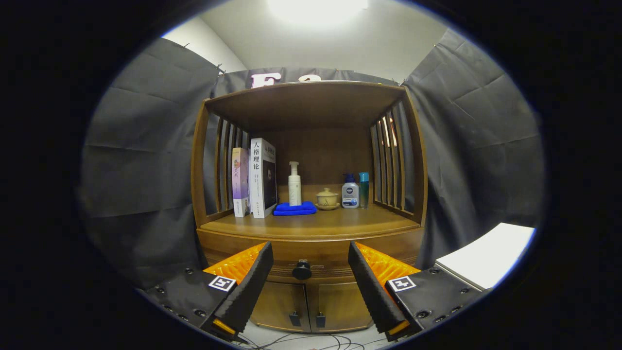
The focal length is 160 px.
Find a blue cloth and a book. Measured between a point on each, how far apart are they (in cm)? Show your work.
Blue cloth: pixel (284, 210), depth ≈ 48.2 cm
Book: pixel (262, 173), depth ≈ 45.6 cm
Difference in the image plane ≈ 14.5 cm
Depth difference = 48.2 - 45.6 = 2.6 cm
Total distance = sqrt(difference in the image plane^2 + depth difference^2) = sqrt(14.5^2 + 2.6^2) = 14.7 cm
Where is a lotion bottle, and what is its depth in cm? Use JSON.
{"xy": [294, 178], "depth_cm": 55.3}
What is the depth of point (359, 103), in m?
0.41
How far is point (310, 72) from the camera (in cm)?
113.3
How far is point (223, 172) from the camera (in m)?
0.46
